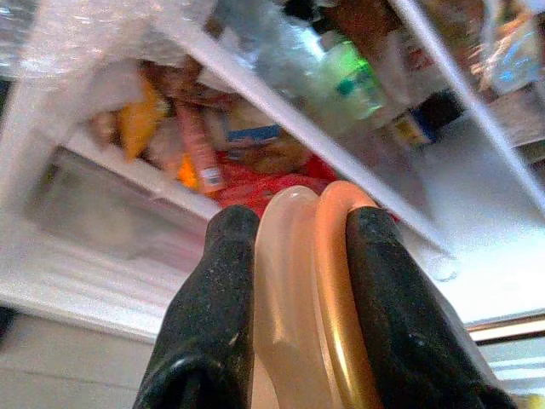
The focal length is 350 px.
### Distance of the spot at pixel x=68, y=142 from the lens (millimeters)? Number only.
434

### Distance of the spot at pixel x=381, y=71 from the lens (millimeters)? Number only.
548

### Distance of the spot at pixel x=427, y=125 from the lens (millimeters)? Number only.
704

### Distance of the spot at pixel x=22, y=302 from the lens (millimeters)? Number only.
567

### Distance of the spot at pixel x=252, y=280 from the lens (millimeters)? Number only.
69

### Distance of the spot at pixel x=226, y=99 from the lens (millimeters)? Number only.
486

